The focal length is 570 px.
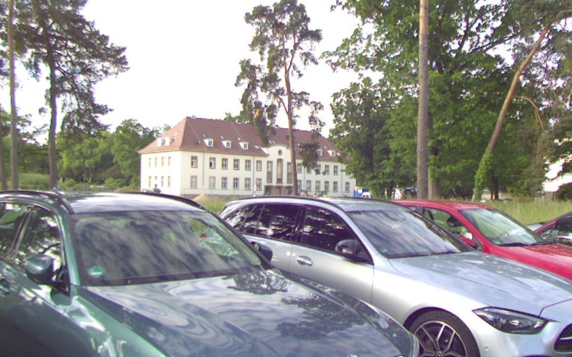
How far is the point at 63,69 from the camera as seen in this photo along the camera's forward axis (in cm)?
4597

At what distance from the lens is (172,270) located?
4.78m

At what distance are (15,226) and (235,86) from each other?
5503 cm

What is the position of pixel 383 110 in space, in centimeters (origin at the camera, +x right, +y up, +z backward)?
(1261, 838, -7402)

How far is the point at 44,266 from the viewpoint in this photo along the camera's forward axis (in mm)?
3334

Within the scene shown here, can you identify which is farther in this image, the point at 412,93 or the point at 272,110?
the point at 272,110

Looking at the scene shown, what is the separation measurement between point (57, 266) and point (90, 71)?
47.7 meters

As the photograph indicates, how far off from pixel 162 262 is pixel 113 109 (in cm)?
4725

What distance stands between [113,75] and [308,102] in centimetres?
2104

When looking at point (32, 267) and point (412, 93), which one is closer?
point (32, 267)

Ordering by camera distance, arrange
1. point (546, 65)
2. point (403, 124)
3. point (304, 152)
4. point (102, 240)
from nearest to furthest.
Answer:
point (102, 240), point (546, 65), point (403, 124), point (304, 152)

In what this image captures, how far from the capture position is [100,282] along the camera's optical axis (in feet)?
16.9

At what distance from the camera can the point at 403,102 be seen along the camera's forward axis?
2065 inches

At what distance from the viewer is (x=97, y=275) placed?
17.2 feet

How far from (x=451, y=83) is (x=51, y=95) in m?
34.1

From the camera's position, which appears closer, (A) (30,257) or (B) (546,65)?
(A) (30,257)

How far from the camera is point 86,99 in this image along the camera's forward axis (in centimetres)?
4706

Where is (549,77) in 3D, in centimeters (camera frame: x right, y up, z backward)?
(2186, 807, -4750)

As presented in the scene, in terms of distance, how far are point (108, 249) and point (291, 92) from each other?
55118 millimetres

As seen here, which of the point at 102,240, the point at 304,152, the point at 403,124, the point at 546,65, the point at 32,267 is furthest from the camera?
the point at 304,152

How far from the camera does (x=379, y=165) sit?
77250mm

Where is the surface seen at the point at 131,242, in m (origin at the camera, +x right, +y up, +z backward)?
(-1.26, -0.50, -4.64)

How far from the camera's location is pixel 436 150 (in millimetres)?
50972
